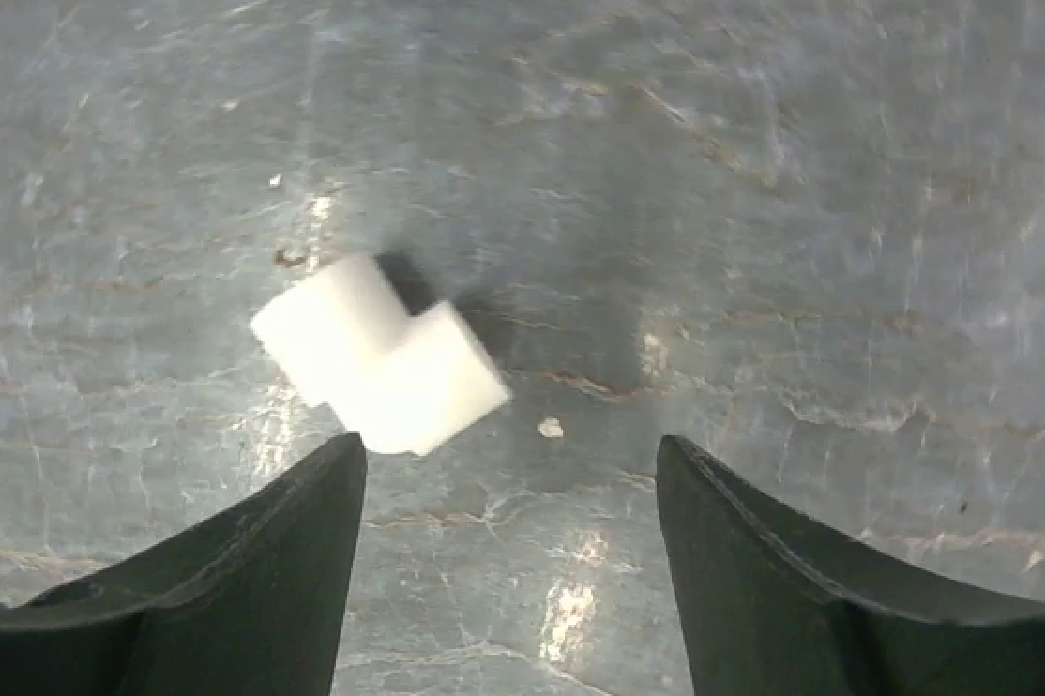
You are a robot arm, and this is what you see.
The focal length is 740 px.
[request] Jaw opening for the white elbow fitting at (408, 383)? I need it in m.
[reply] 0.047 m
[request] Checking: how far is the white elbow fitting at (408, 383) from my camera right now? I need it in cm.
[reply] 19.2 cm
